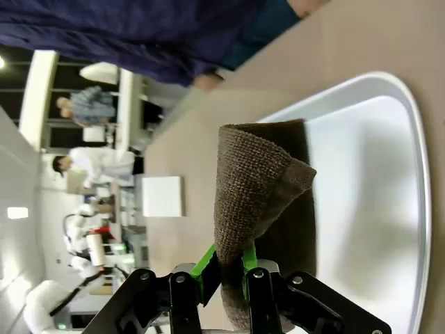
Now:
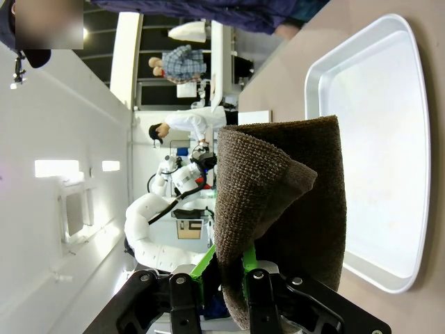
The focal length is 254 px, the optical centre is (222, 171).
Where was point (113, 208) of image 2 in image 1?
[23, 259]
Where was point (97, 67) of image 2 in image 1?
[7, 104]
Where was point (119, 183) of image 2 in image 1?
[27, 232]
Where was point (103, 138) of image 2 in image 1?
[10, 183]
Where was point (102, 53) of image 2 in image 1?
[13, 88]
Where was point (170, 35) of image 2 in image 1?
[82, 74]
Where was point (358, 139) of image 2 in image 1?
hidden
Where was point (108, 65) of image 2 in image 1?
[18, 101]
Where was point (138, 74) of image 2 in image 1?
[48, 113]
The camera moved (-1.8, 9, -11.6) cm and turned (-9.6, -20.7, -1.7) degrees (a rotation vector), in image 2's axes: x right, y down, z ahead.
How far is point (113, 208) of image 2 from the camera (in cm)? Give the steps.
Match in image 1: (23, 259)
Lens distortion: too large to triangulate
Depth: about 444.8 cm
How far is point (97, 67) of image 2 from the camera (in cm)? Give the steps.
Match in image 1: (7, 104)
Lens distortion: too large to triangulate
Depth: about 538.4 cm
